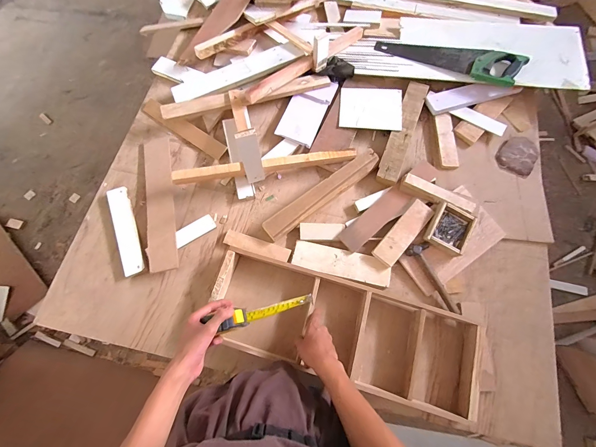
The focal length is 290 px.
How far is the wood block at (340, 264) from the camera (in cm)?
73.4
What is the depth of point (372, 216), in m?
0.75
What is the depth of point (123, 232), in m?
0.74
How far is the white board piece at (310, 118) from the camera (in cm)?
87.6
